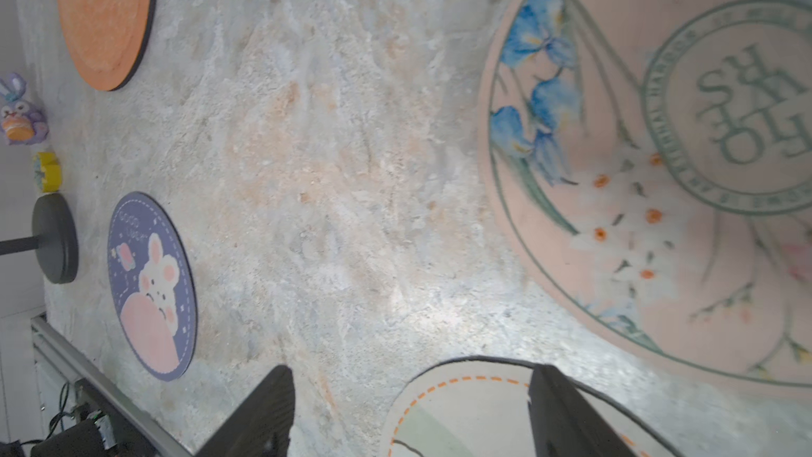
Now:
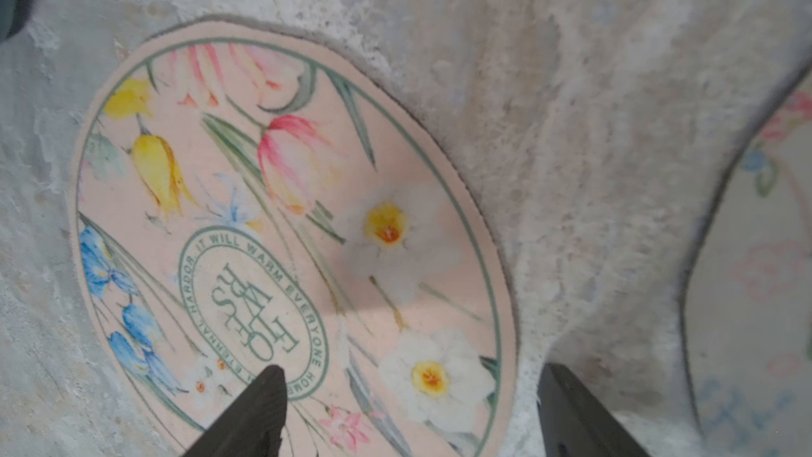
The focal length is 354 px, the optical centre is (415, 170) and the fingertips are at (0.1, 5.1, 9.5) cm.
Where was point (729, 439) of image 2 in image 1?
out of view
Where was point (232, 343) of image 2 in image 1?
[694, 137]
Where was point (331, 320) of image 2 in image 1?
out of view
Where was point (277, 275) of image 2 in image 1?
out of view
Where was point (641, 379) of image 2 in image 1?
out of view
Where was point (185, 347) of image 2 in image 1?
[608, 134]
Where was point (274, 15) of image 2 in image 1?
out of view
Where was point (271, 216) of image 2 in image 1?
out of view
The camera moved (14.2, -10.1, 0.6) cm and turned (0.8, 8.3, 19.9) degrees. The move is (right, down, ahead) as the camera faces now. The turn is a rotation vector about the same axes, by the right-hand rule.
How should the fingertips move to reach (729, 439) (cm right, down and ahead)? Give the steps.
Match in image 1: out of view, so can't triangulate
Depth ≈ 8.4 cm
Right of the camera ≈ 7.5 cm
Down from the camera ≈ 6.0 cm
Offset = (right, down, depth) - fingertips = (7.5, 6.0, 8.4) - (0.1, 5.1, 9.5) = (7.4, 0.9, -1.1) cm
Between the fingers? no
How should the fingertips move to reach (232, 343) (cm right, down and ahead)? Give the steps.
Match in image 1: (694, 137)
Lens distortion: small
Corrected for the turn = (694, 137) rotated by (-0.8, -8.3, -19.9) degrees = (596, 69)
Disparity in x = 596 - 232 = 364 px
Pixels from centre = 596 - 415 = 181 px
Depth = (focal length · move right - pixels from centre · move ahead) / disparity = (354 · 14.2 - 181 · 0.6) / 364 = (5026.8 - 108.6) / 364 = 4918.2 / 364 = 13.5 cm
Right of the camera ≈ -7.0 cm
Down from the camera ≈ 6.1 cm
Offset = (right, down, depth) - fingertips = (-7.0, 6.1, 13.5) - (0.1, 5.1, 9.5) = (-7.1, 1.0, 4.0) cm
Between the fingers? no
